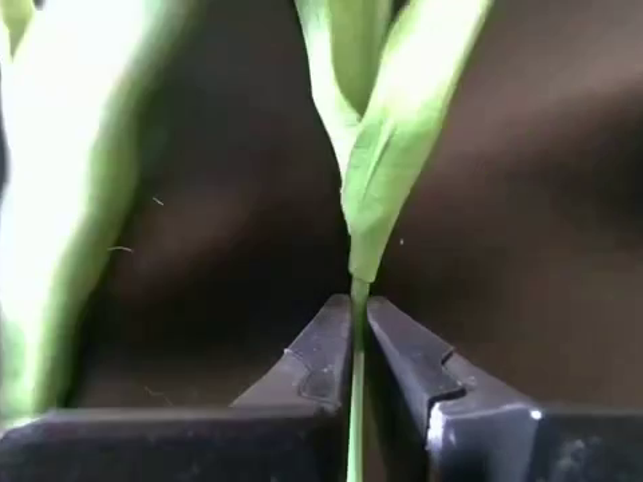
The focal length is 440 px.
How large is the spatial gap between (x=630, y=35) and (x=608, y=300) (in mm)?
66

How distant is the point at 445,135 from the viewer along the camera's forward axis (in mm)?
102

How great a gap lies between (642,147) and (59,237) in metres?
0.141

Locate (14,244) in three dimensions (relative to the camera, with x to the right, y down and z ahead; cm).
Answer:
(-6.8, 0.1, 9.5)

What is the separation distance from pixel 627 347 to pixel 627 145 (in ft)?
0.177

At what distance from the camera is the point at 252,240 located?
102 millimetres

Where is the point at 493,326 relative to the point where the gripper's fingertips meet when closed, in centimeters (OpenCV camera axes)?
(3.3, 0.3, 0.2)

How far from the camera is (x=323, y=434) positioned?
3.5cm

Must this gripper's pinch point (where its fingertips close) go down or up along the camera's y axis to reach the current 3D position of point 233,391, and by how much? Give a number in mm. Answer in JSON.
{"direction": "down", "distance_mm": 18}

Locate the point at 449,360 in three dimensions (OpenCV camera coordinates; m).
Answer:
(0.021, 0.020, 0.071)

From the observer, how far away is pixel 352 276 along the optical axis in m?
0.106

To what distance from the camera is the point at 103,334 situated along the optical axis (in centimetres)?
10.2

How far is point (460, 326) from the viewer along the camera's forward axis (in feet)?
0.361

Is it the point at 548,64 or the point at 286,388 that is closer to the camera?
the point at 286,388

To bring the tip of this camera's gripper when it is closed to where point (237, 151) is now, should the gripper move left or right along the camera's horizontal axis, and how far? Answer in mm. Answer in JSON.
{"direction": "left", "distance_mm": 30}

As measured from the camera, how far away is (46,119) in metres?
0.092

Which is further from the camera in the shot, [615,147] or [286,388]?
[615,147]

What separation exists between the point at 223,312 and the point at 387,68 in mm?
68

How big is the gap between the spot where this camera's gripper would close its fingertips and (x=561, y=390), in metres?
0.059

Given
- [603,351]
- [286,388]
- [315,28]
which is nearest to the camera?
[286,388]

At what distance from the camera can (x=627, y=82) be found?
10.4 cm

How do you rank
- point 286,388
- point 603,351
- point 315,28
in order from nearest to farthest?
point 286,388 → point 315,28 → point 603,351

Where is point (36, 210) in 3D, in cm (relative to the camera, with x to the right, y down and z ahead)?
(-6.3, -0.7, 9.5)

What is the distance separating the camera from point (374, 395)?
0.091 metres

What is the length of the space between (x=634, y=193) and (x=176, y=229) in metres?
0.113

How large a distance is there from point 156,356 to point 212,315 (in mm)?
17
